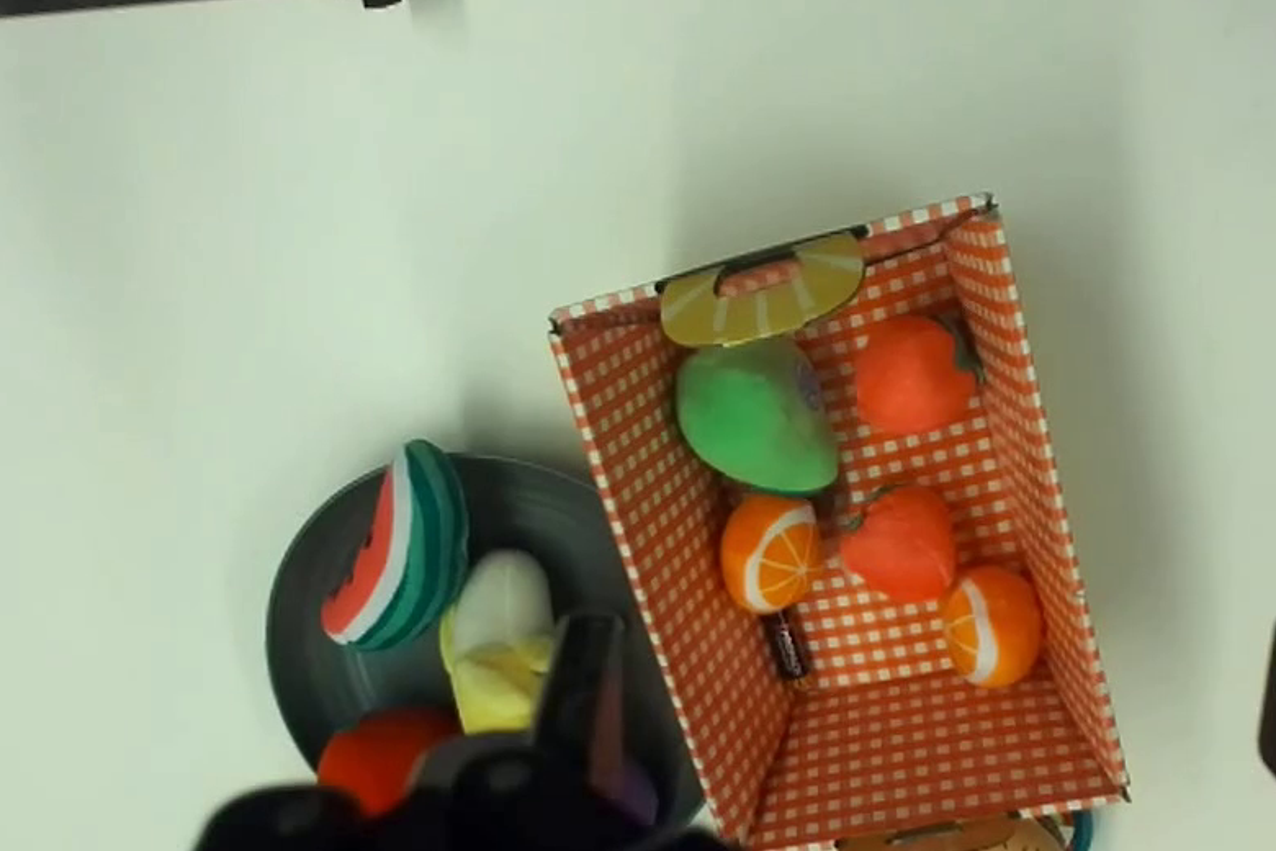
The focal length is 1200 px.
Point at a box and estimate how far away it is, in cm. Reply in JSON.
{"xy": [885, 756], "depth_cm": 56.3}
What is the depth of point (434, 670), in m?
0.660
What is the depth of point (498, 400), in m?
0.605
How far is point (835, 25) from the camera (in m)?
0.515
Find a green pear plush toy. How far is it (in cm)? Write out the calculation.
Position in the image: (754, 426)
Opposite edges: (681, 433), (821, 410)
Span in the image = sqrt((821 - 681)^2 + (433 - 410)^2) = 142 px
True span ≈ 6.3 cm
Depth = focal length * true span / span in the image = 1200 * 6.3 / 142 = 53.2 cm
